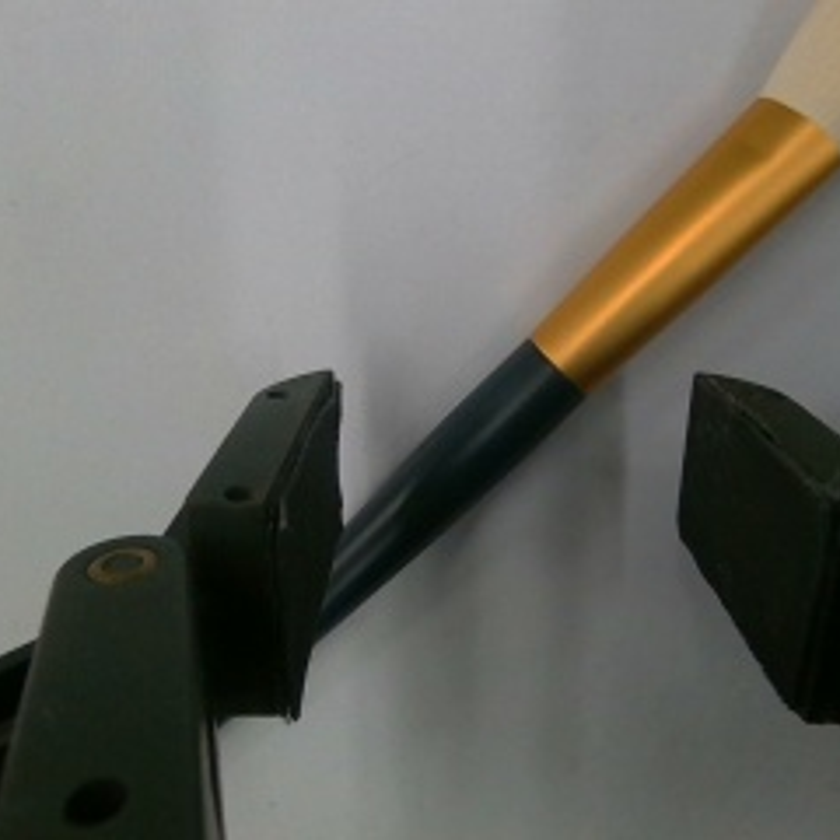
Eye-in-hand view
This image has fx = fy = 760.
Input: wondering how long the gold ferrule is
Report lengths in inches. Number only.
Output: 1.8
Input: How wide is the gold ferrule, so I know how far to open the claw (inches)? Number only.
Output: 0.5
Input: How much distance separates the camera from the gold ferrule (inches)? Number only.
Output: 4.0
